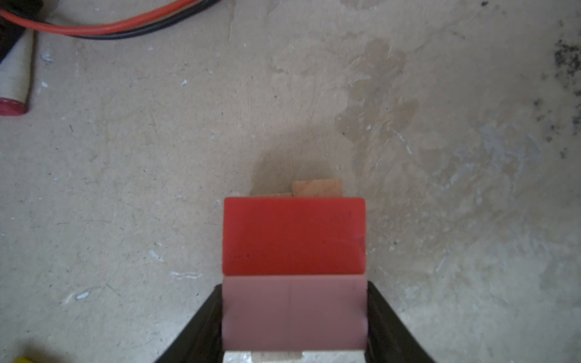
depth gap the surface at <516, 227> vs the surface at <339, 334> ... 0.04 meters
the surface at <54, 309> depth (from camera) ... 0.11 meters
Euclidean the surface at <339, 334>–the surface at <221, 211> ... 0.08 meters
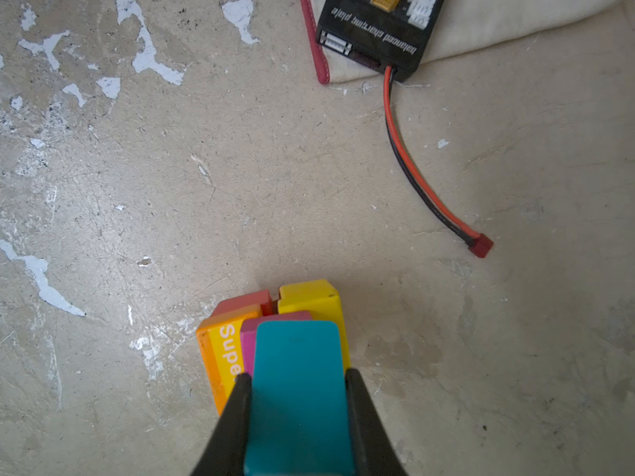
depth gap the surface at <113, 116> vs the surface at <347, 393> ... 0.08 meters
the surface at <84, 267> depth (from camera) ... 0.17 meters
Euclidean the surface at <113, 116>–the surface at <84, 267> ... 0.10 meters
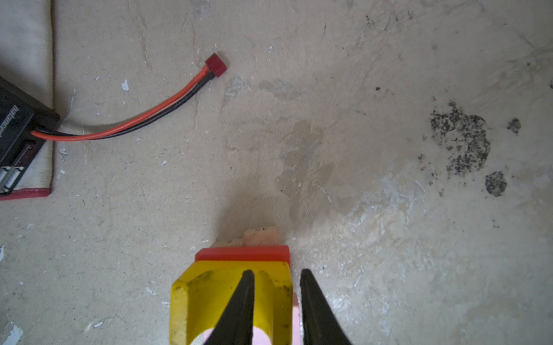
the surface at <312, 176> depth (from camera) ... 0.16 meters
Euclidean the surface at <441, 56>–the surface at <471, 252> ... 0.15 meters
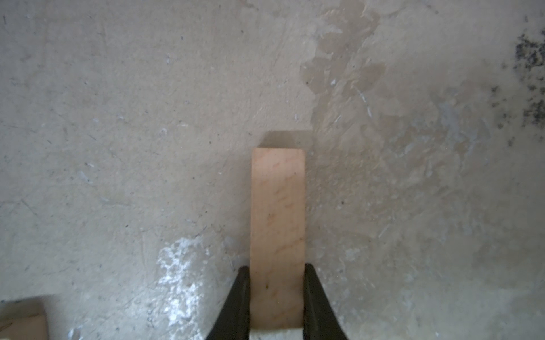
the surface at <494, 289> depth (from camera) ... 0.11 meters
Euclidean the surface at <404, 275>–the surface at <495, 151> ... 0.09 meters
